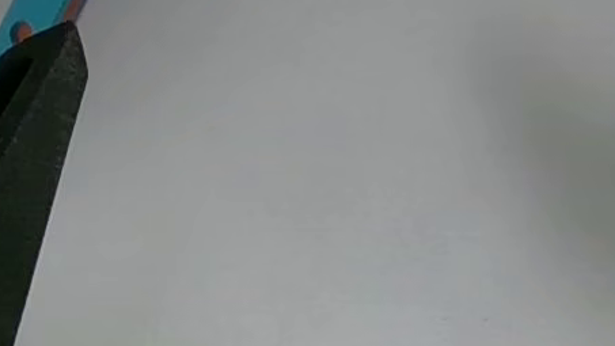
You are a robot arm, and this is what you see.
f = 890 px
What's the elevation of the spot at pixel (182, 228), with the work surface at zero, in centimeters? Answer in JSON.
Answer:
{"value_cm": 0.0}
